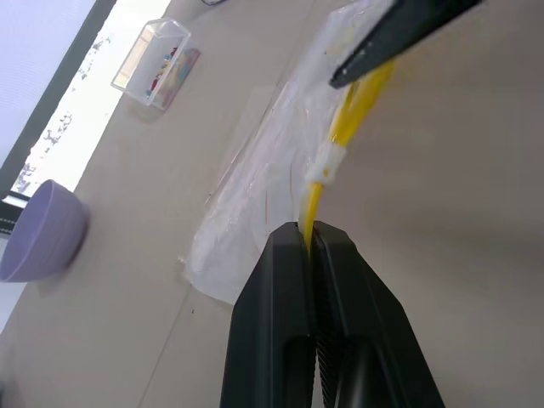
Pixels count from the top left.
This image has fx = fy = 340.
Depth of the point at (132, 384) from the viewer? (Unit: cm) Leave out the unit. 23.5
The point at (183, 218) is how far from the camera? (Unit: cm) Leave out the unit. 27.3
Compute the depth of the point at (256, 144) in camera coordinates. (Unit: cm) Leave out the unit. 23.9
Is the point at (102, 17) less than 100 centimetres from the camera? yes
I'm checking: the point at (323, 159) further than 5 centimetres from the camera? yes
